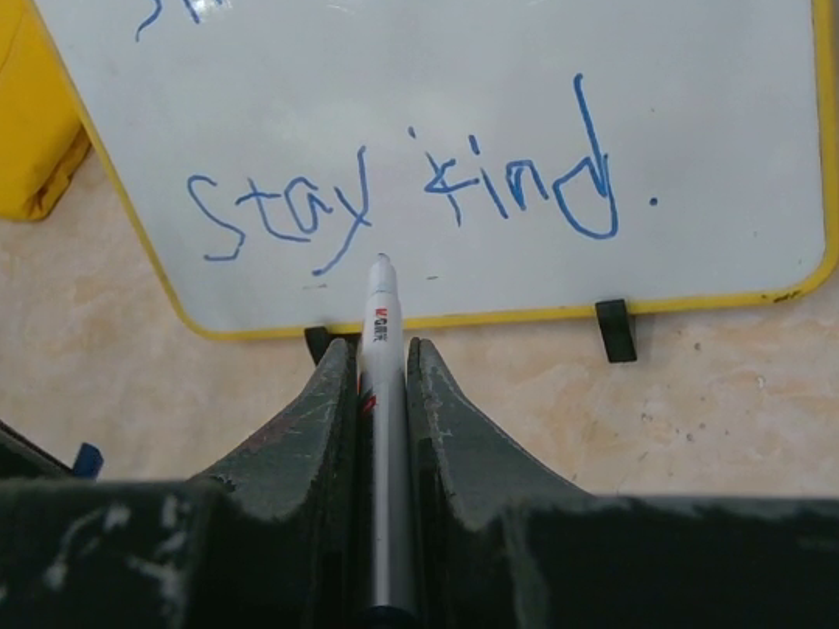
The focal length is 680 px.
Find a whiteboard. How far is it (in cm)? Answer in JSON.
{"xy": [487, 81], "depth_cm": 27.9}
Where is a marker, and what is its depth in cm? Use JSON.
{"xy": [386, 601], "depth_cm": 7.7}
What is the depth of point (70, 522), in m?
0.033
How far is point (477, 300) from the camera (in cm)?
33.0
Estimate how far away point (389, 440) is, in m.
0.107
